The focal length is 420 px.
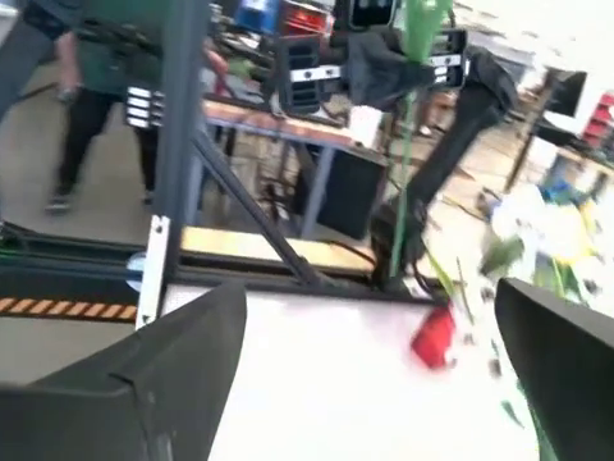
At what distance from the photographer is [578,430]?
0.07 m

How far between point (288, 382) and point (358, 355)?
120mm

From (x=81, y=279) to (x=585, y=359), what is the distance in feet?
2.16

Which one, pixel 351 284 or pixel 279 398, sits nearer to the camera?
pixel 279 398

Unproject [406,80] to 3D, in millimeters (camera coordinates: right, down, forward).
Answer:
(82, -125, 339)

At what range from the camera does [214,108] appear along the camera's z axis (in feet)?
5.97

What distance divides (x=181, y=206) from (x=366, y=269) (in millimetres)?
342

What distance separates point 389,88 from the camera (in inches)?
13.62

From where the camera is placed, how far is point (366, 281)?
73.4 cm

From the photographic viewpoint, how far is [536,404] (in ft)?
0.28

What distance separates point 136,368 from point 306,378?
484 millimetres

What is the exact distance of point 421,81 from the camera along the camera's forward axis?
0.34m

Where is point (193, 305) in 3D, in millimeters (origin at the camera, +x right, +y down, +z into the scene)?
(-23, 15, 87)

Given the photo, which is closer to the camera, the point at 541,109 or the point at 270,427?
the point at 270,427

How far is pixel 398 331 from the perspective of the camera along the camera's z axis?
64.6 cm

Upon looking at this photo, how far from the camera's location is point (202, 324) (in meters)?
0.08

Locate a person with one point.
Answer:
(88, 90)

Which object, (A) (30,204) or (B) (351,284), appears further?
(A) (30,204)
